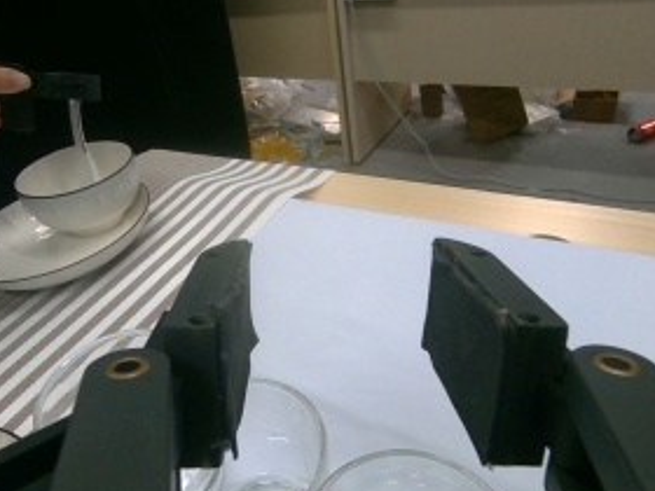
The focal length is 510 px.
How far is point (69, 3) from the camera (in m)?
1.091
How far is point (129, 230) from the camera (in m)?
0.464
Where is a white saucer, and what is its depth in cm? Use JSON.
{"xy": [19, 256], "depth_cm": 50.3}
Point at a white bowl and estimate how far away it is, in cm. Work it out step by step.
Pixel: (66, 202)
Edges: (22, 201), (137, 180)
Size in pixels = sqrt((137 - 22)^2 + (201 - 180)^2) = 117 px
Actual size ≈ 10.3 cm
Distance = focal length * actual size / size in pixels = 510 * 10.3 / 117 = 44.9 cm
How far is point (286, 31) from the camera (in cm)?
183.3
